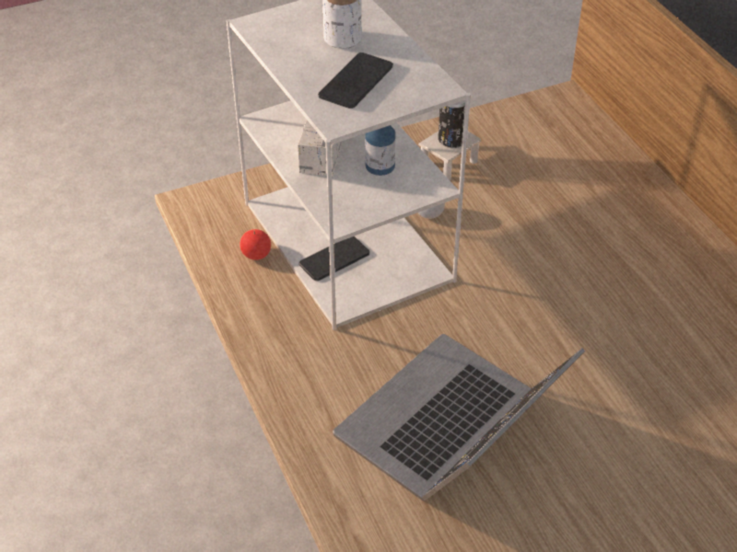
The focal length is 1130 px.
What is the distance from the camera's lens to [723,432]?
2.09 metres

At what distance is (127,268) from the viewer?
3.66 meters

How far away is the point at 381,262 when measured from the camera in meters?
2.39

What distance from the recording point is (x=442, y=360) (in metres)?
2.20

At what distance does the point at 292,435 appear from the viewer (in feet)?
6.84

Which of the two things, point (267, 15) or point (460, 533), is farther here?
point (267, 15)

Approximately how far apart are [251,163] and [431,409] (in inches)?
82.89

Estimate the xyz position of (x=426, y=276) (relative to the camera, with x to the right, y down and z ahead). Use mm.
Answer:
(120, 1, 2363)

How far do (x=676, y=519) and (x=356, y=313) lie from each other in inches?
28.91

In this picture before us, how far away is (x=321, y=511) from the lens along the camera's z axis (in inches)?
77.55

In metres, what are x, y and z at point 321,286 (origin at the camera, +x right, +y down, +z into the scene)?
(-0.096, 0.022, 2.343)

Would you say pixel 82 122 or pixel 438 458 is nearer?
pixel 438 458

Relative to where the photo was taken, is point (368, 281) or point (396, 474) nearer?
point (396, 474)

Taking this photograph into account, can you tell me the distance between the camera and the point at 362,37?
7.087 ft

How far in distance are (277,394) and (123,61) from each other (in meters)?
2.69

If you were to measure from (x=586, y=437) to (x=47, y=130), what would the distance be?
2.76m

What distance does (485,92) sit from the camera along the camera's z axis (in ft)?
14.24
